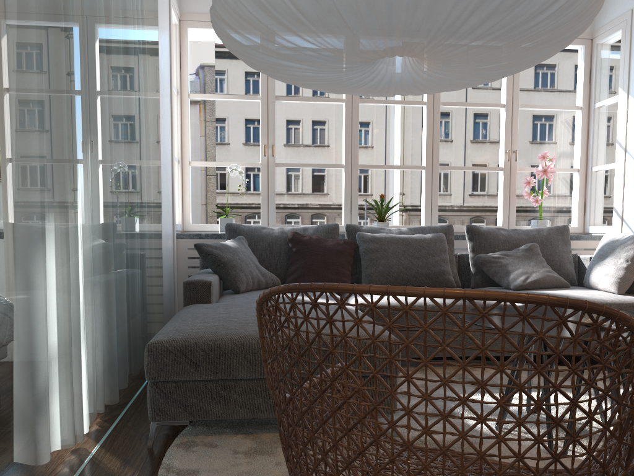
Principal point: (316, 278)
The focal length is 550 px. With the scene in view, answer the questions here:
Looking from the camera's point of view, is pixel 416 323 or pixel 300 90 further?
pixel 300 90

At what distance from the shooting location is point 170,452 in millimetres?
1982

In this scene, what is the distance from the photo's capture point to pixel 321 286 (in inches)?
35.8

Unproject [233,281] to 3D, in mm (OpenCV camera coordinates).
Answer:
(-510, 11, 3356)

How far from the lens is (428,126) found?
15.0 ft

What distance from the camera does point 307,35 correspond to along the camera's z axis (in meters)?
1.86

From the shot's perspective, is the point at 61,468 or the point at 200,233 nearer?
the point at 61,468

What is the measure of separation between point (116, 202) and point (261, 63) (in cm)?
85

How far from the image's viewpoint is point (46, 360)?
5.12 feet

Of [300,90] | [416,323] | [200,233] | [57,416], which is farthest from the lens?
[300,90]

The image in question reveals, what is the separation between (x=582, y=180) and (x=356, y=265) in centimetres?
234

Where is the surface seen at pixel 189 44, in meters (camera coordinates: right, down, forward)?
(-13.51, -24.92, 58.15)

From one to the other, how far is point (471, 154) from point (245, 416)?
53.5m

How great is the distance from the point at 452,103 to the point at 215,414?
356 cm

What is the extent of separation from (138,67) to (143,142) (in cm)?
38

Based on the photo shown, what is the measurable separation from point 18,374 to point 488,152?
54096 mm

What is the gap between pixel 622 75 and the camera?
429cm

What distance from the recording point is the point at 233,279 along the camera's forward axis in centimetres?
336

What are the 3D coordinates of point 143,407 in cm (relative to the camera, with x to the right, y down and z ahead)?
(-80, 59, 253)

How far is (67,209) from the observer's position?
5.69ft

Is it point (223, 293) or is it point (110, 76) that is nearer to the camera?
point (110, 76)

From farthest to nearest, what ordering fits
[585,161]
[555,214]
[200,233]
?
1. [555,214]
2. [585,161]
3. [200,233]

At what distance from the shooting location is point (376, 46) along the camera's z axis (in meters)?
1.89
